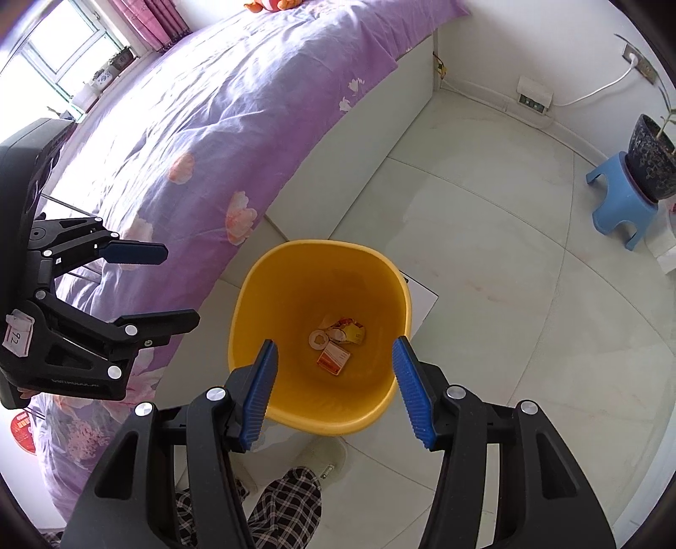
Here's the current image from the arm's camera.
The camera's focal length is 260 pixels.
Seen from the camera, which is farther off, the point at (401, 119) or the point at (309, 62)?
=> The point at (401, 119).
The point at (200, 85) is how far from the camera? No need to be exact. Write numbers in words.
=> Forty-one centimetres.
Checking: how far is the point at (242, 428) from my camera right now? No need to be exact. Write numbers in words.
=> Seven centimetres.
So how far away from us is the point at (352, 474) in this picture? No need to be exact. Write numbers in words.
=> Fifty-three centimetres.
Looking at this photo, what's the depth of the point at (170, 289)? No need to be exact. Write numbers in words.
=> Thirty centimetres.
